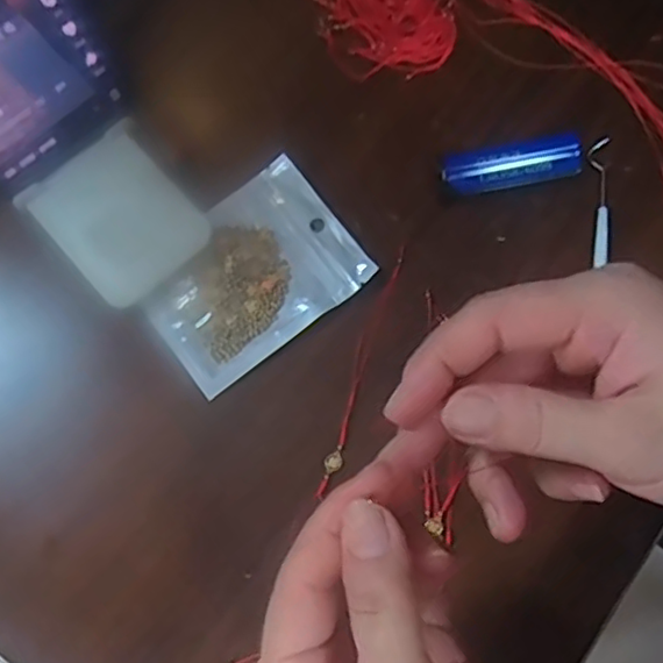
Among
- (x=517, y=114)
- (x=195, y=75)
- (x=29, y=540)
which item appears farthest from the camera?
(x=195, y=75)

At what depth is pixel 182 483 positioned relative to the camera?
0.349 meters

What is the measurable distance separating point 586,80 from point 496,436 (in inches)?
9.92

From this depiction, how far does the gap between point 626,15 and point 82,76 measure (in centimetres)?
28.8

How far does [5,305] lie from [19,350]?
2.6 centimetres

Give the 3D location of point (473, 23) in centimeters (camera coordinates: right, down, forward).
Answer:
(7.9, -17.0, 41.0)

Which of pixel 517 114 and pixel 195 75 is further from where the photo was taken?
pixel 195 75

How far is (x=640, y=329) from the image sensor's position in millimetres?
212

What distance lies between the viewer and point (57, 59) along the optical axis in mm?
319

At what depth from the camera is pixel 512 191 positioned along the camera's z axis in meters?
0.379

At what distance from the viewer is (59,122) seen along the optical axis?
331 mm

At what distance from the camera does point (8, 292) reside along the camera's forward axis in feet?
1.246

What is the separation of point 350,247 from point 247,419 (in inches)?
4.05

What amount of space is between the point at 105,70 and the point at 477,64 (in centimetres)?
19.6

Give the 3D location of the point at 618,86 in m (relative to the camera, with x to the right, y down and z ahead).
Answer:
(0.154, -0.131, 0.391)

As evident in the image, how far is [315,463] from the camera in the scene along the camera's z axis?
0.348 m

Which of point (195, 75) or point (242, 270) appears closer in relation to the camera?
point (242, 270)

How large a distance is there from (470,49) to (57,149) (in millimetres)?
223

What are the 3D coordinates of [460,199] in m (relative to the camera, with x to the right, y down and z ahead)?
(0.067, -0.068, 0.378)

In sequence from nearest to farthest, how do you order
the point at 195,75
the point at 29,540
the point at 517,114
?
the point at 29,540
the point at 517,114
the point at 195,75

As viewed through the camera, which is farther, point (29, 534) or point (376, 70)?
point (376, 70)

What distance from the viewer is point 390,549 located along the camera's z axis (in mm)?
208

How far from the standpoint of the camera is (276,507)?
13.41 inches
